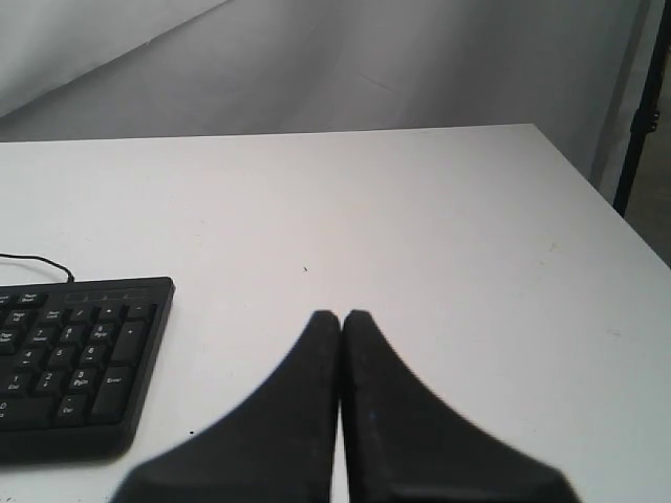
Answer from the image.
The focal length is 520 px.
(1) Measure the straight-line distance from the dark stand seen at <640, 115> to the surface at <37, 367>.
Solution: roughly 0.965 meters
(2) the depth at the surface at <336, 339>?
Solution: roughly 0.099 meters
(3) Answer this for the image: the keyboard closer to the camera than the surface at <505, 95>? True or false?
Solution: true
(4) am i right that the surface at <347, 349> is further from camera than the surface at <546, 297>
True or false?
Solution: false
